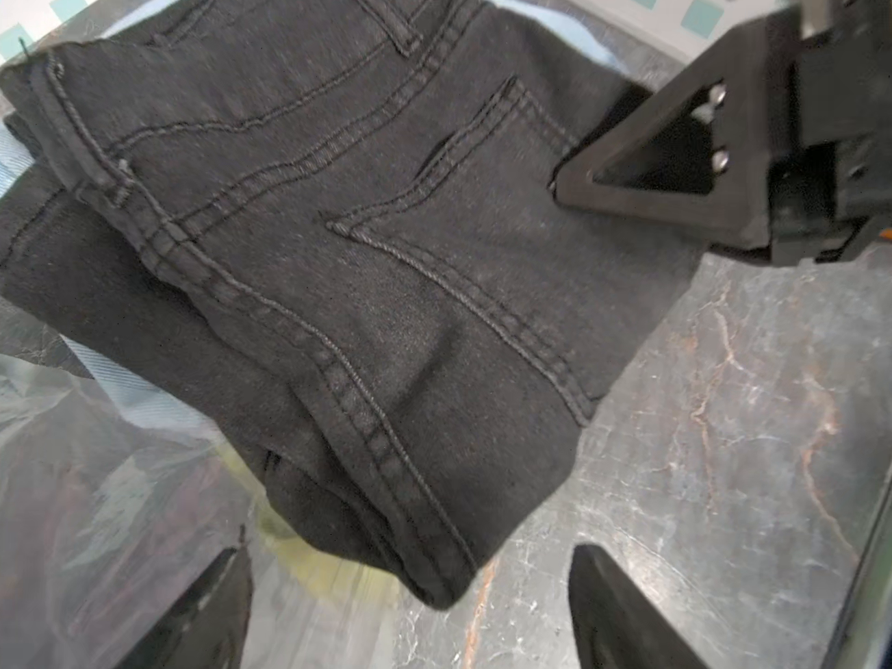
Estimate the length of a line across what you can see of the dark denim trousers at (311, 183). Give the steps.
Physical span ≈ 24.1 cm
Edge pixels: (123, 33), (594, 409)
Span in the image = √((594 − 123)² + (409 − 33)²) = 603 px
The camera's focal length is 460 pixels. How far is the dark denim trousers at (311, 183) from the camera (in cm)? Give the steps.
Distance from the camera = focal length × physical span / span in the image = 460 × 24.1 / 603 = 18.4 cm
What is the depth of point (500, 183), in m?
0.203
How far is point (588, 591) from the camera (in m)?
0.086
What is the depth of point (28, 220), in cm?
17.7
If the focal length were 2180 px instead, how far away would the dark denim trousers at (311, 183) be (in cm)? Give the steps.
Distance from the camera = focal length × physical span / span in the image = 2180 × 24.1 / 603 = 87.1 cm
